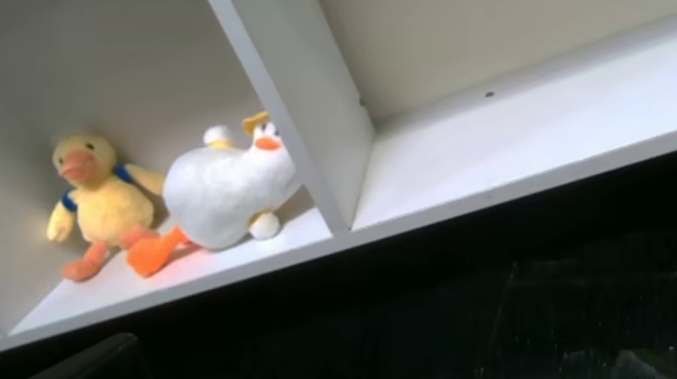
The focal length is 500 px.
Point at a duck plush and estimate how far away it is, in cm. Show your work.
Location: (229, 184)
Edge pixels: (191, 150), (222, 247)
Apparent span = sqrt((222 - 191)^2 + (247 - 150)^2) = 102 px
Real span: about 7.7 cm
Depth = focal length * real span / apparent span = 500 * 7.7 / 102 = 37.7 cm
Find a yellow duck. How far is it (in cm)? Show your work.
Location: (104, 203)
Edge pixels: (100, 269), (110, 144)
Apparent span = sqrt((110 - 100)^2 + (269 - 144)^2) = 125 px
Real span: about 11.7 cm
Depth = focal length * real span / apparent span = 500 * 11.7 / 125 = 46.8 cm
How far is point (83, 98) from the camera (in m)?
0.47
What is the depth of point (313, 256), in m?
0.34
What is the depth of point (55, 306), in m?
0.42
